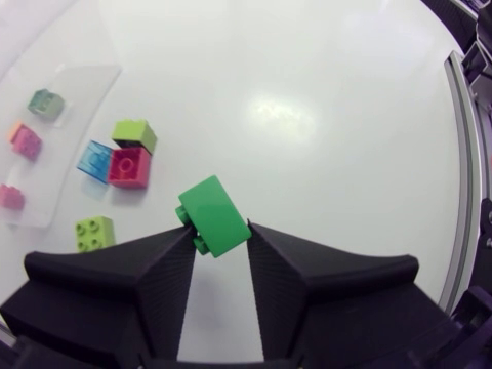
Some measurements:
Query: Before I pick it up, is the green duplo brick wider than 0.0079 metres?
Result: Yes
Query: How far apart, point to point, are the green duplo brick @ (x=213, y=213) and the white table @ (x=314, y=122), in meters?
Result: 0.166 metres
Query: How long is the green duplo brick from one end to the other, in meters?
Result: 0.030 metres
